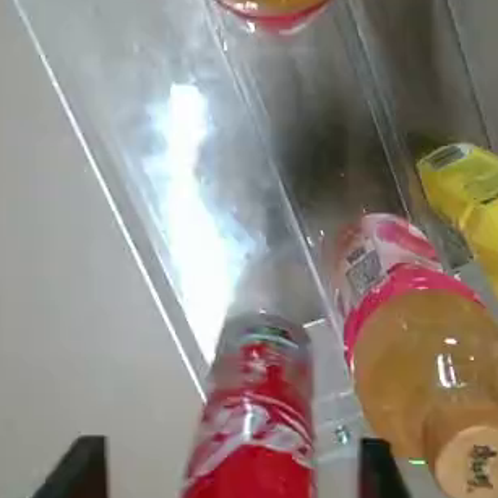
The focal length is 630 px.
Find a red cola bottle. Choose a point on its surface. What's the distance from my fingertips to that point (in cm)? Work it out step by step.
Where the fingertips would meet: pixel (235, 463), depth ≈ 15.6 cm
Red cola bottle: pixel (250, 485), depth ≈ 20.5 cm
Forward = object depth − fingertip depth = 20.5 − 15.6 = 4.9 cm
Right of the fingertips ≈ 0.2 cm
Down from the fingertips ≈ 2.3 cm
Straight-line distance = √(forward² + right² + down²) = √(4.9² + 0.2² + 2.3²) = 5.4 cm
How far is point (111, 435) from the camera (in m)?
0.531
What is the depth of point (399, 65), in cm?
44.1
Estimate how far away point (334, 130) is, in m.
0.454
